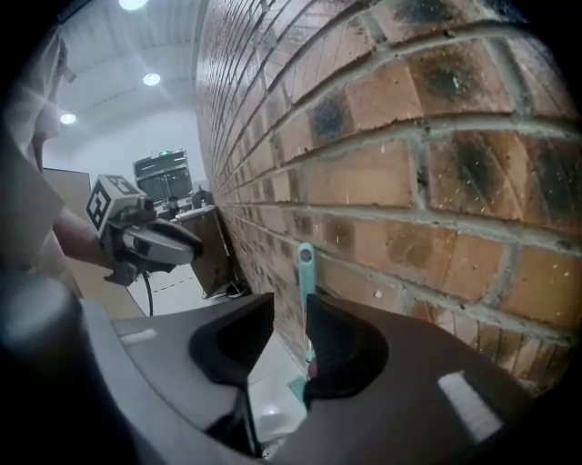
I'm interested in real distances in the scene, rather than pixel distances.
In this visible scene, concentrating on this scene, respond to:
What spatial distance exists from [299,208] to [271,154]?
10.2 cm

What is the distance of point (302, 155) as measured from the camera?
0.148m

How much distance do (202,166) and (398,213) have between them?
5185 millimetres

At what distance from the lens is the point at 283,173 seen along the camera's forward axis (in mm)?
194

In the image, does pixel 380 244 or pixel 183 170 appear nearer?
pixel 380 244

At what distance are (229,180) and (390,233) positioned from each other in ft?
2.025

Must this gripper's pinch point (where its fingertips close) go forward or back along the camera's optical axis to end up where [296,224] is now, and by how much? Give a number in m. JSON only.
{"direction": "forward", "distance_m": 0.099}

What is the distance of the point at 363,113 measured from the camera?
0.255ft

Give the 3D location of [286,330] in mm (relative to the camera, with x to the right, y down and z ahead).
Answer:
(-23, 487, 561)

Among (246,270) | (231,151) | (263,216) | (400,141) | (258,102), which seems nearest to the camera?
(400,141)

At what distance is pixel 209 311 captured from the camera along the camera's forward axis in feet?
0.177

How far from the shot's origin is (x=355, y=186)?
4.26 inches

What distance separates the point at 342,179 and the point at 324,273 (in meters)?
0.129

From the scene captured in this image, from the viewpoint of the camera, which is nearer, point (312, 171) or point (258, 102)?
point (312, 171)

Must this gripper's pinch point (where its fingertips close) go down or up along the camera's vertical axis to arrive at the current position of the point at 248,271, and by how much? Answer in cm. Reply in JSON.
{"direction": "down", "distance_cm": 25.9}

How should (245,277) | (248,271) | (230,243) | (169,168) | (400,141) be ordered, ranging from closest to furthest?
(400,141) → (248,271) → (245,277) → (230,243) → (169,168)

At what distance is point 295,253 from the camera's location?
0.241 metres

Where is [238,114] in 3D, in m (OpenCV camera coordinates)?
(-0.132, -0.280, 0.271)

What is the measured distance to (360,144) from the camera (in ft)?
0.298

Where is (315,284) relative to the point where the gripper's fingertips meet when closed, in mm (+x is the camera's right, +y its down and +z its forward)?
(45, 41, 108)

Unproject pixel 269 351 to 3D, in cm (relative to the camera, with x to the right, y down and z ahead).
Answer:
(-17.7, 99.2, 86.3)

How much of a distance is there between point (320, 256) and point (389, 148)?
143 millimetres

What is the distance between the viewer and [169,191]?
346.2cm

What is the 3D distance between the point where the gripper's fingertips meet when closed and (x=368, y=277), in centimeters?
8.5

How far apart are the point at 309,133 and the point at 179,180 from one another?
17.173ft

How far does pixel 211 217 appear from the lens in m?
1.236

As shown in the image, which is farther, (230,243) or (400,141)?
(230,243)
